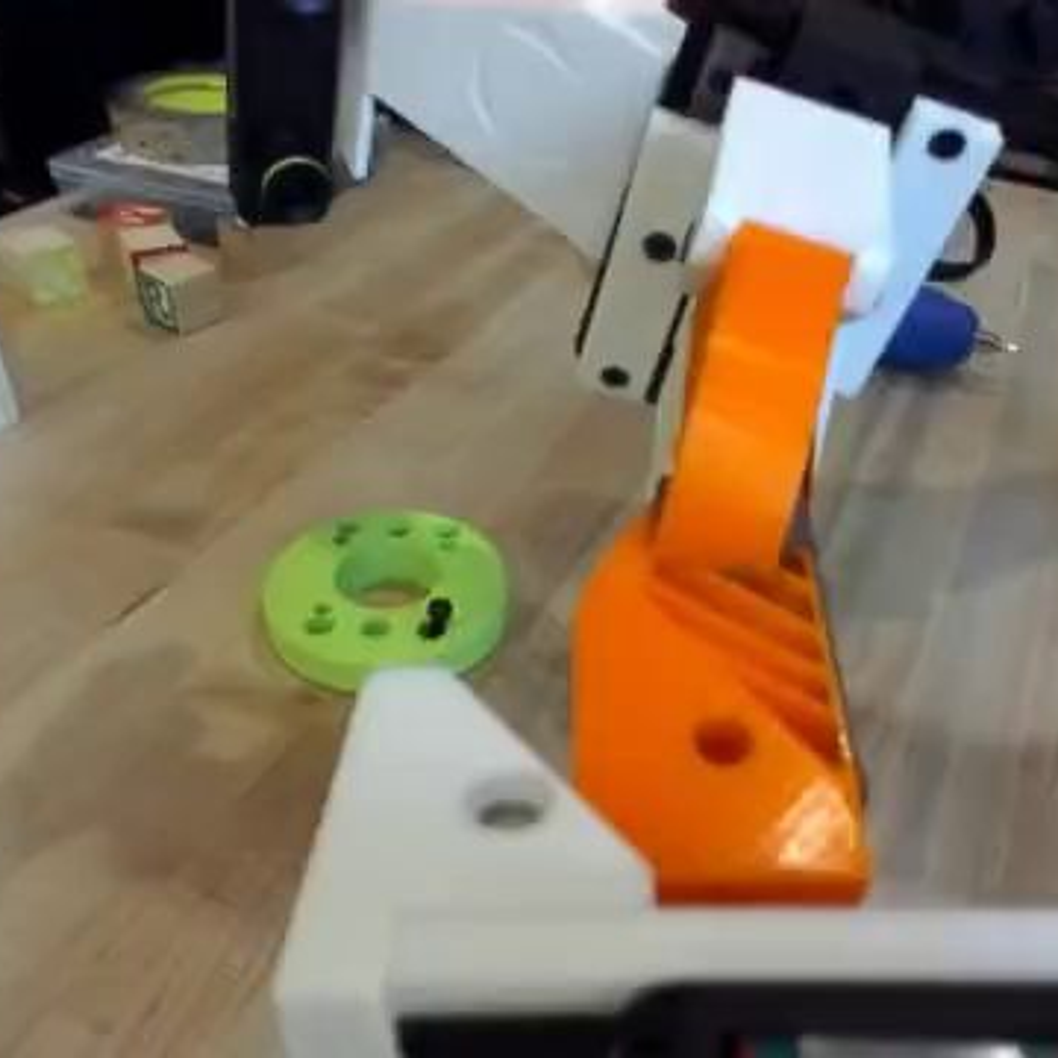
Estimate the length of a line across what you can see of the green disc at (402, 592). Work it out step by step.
Real span ~ 8.5 cm
Endpoints: (267, 618), (504, 574)
Span in the image = sqrt((504 - 267)**2 + (618 - 574)**2) = 241 px
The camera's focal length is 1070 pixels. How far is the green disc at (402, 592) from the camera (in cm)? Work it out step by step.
Depth = focal length * real span / span in the image = 1070 * 8.5 / 241 = 37.7 cm
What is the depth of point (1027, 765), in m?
0.380
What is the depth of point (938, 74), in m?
0.213
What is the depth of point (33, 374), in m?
0.518
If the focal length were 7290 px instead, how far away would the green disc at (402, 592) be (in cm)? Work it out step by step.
Depth = focal length * real span / span in the image = 7290 * 8.5 / 241 = 257.1 cm
